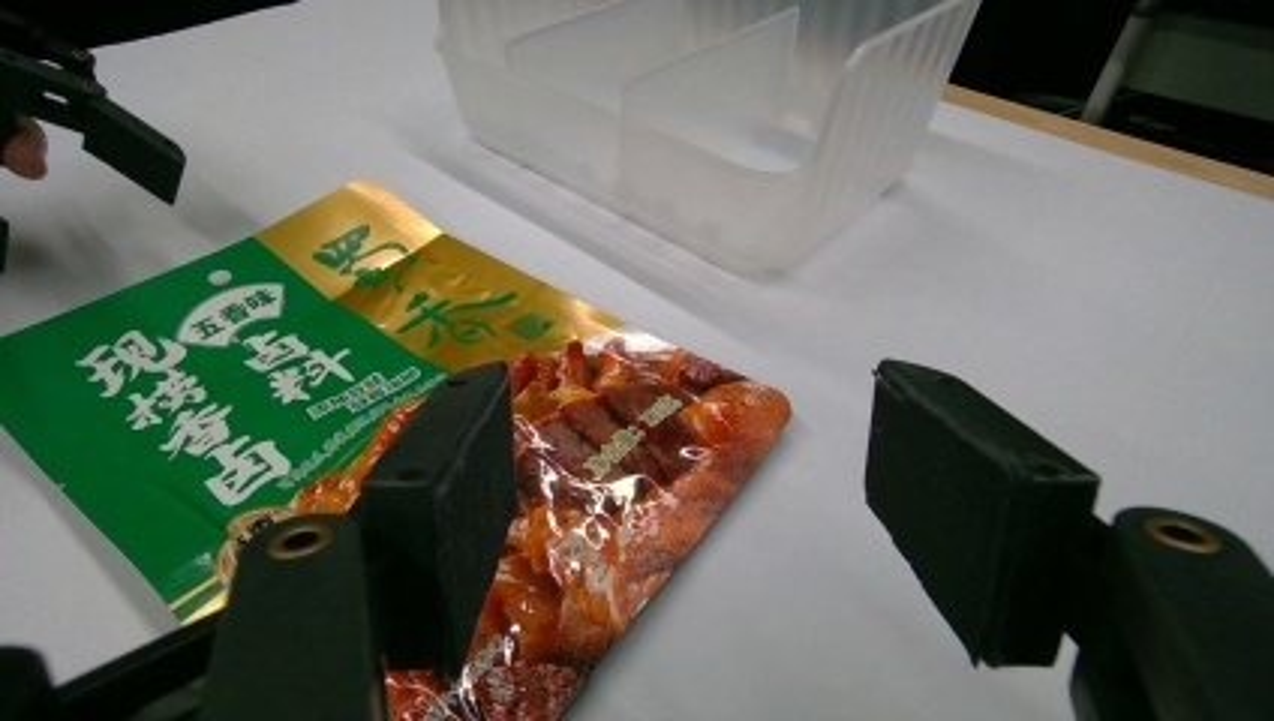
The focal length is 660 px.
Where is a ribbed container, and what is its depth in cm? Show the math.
Location: (728, 115)
Edge pixels: (476, 138), (920, 138)
Size in pixels = 920 - 476 = 444 px
Physical size ≈ 22.3 cm
Depth = focal length * physical size / size in pixels = 660 * 22.3 / 444 = 33.1 cm
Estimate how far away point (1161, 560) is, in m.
0.061
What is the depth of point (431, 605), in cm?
7.0
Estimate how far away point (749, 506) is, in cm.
19.5
